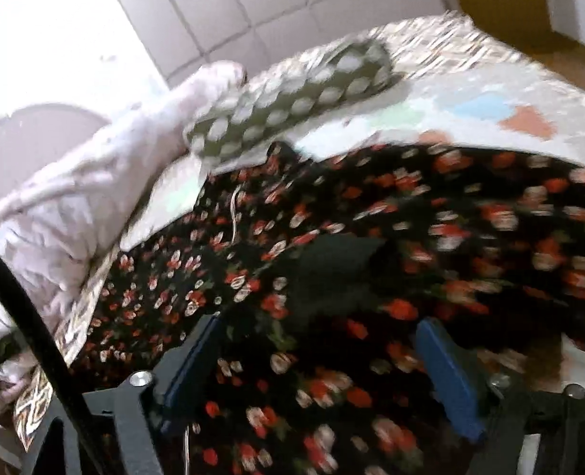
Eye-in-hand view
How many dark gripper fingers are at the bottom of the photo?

Two fingers

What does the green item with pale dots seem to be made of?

Fabric

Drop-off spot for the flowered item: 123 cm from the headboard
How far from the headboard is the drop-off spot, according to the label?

The label puts the drop-off spot 123 cm from the headboard.

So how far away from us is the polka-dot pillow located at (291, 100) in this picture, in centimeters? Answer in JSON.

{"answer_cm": 48.6}

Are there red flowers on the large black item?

Yes, there are.

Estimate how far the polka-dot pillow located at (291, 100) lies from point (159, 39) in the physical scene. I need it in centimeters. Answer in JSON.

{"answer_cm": 210.5}

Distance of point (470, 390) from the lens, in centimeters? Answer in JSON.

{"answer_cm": 6.3}

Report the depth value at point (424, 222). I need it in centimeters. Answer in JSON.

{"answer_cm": 22.5}

